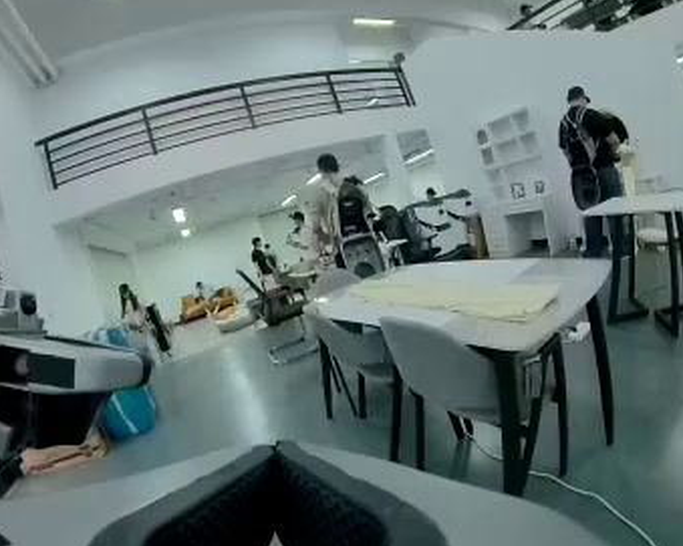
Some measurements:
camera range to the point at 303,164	535.8 centimeters
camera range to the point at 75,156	315.0 centimeters
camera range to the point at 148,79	361.1 centimeters
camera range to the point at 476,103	437.6 centimeters
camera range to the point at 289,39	467.8 centimeters
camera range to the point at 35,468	140.0 centimeters
